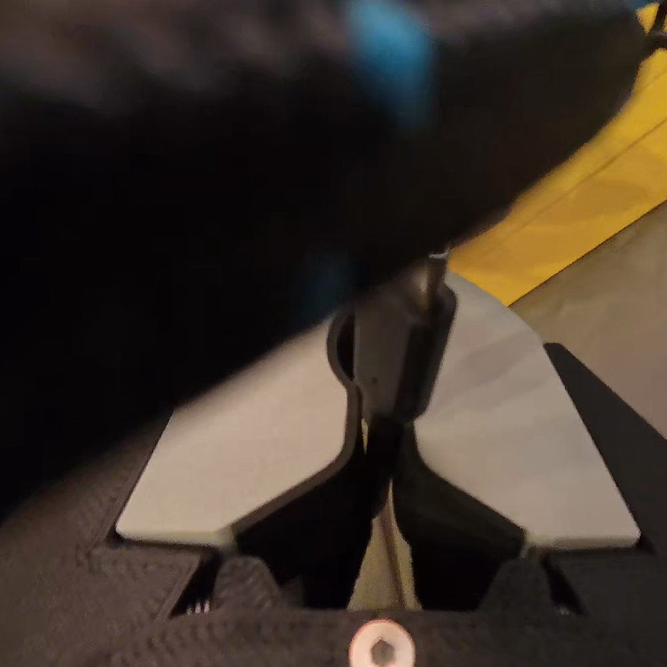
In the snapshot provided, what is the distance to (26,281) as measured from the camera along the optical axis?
1.50 inches

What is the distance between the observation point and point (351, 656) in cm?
5.3

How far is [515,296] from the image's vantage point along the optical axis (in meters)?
0.39

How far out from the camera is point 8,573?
0.214ft

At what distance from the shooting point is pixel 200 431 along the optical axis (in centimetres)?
8.0

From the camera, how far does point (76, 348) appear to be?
0.134ft

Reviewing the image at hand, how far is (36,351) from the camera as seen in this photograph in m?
0.04

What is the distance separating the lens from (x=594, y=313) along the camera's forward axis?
0.32 meters
